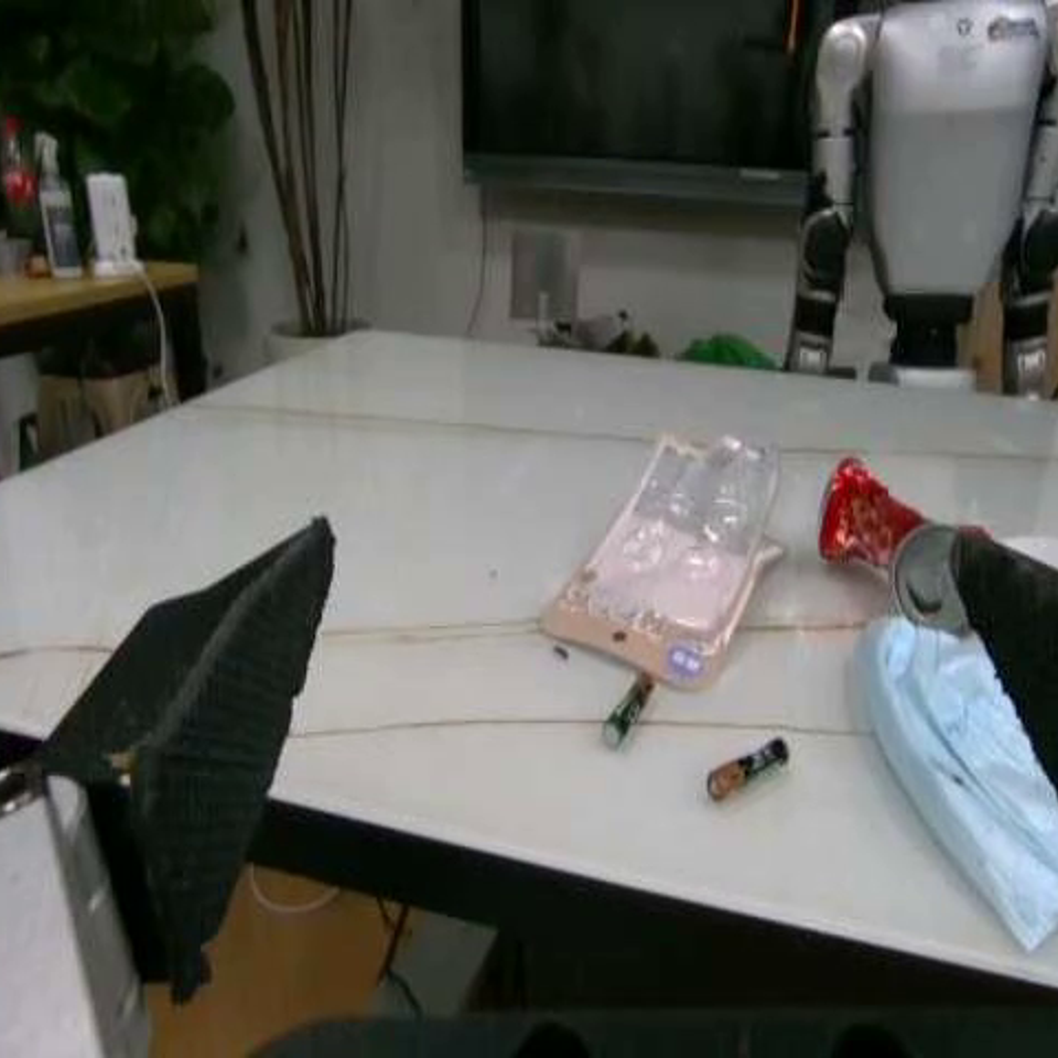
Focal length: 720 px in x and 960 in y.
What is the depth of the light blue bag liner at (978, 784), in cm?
29.1
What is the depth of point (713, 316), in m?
2.60
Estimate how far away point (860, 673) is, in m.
0.36
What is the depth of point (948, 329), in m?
0.99
